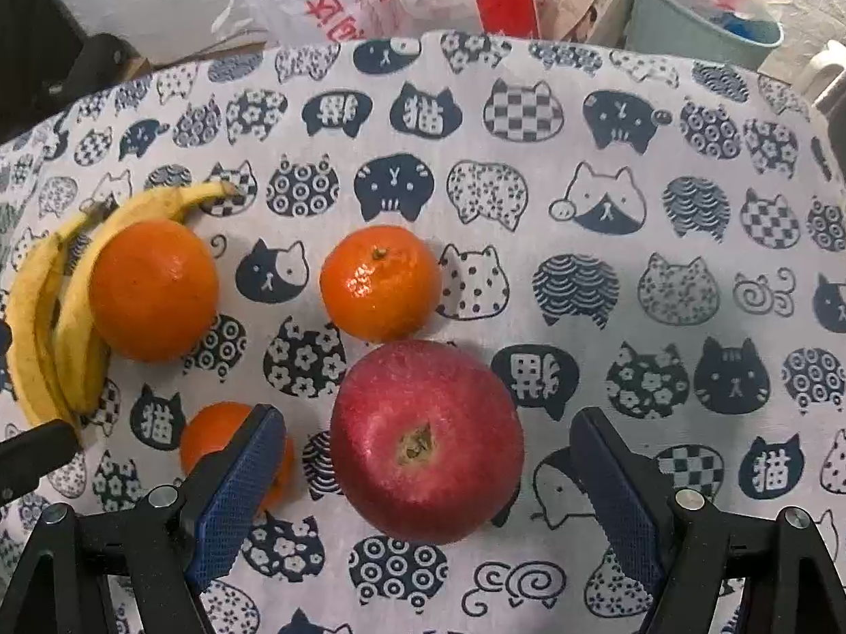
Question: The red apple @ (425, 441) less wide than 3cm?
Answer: No

